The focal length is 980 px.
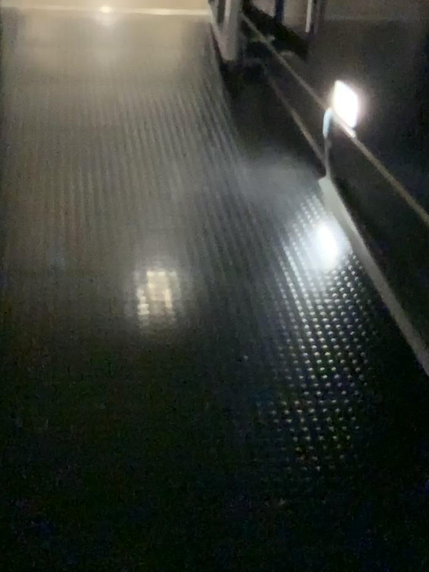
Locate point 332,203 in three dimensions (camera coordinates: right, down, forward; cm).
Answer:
(44, -30, 361)

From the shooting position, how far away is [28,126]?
13.3ft

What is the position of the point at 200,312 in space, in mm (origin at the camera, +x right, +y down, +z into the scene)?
(-40, 78, 2903)

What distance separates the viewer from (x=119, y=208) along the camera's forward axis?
346 cm

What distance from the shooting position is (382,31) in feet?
11.4

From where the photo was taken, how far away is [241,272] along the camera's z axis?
3126 mm

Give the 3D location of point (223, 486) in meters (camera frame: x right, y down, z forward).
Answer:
(0.02, 0.45, 2.26)

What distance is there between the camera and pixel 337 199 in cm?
364

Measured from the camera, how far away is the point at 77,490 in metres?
2.21

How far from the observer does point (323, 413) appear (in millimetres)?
2529

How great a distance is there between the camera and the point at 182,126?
426 cm

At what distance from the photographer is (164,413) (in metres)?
2.48

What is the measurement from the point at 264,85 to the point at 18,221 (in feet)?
6.28
